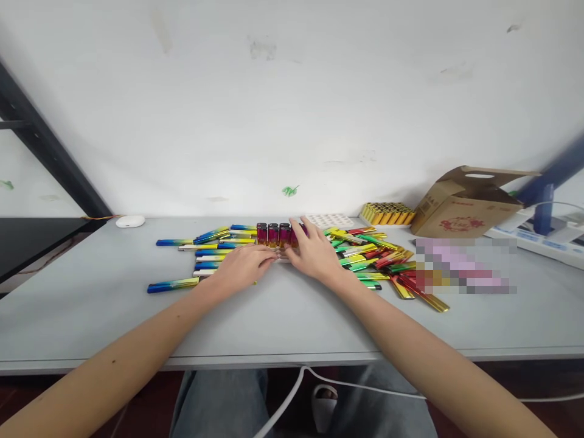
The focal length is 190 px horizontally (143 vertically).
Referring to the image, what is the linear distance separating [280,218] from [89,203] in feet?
1.614

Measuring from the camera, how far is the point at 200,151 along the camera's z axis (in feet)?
1.357

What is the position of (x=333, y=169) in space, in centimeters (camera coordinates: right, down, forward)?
(9.9, -16.1, 49.5)

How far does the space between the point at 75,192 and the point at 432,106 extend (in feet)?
2.790

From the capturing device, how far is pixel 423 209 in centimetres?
52.5

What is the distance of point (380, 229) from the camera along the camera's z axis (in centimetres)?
54.1

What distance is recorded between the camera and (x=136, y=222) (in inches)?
17.94

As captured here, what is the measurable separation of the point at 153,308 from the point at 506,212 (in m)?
0.718

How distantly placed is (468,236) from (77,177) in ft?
3.098

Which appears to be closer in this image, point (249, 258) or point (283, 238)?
point (249, 258)

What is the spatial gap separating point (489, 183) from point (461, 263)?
0.810 ft

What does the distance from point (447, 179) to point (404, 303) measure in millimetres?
379

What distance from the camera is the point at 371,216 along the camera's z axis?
1.769 feet

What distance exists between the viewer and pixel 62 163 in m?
0.370

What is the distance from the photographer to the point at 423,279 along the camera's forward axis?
49.4 centimetres

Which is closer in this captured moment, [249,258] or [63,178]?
[249,258]

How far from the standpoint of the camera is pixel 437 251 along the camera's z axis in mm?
472

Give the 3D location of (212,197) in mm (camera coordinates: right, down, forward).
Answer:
(-210, -76, 490)

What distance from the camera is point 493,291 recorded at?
15.78 inches

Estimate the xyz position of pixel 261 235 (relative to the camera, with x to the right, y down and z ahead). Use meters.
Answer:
(-0.065, 0.046, 0.398)
